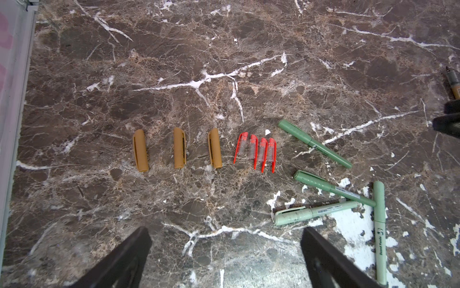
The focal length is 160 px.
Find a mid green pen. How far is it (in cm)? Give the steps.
Pixel: (285, 125)
Endpoints: (279, 122), (352, 165)
Size in the image = sqrt((352 - 279)**2 + (165 - 122)**2) = 85 px
Physical size ~ 13.9 cm
Distance from the camera = focal length * physical size / size in the image = 160 * 13.9 / 85 = 26.2 cm
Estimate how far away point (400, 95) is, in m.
0.315
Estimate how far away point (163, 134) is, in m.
0.253
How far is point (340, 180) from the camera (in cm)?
26.7
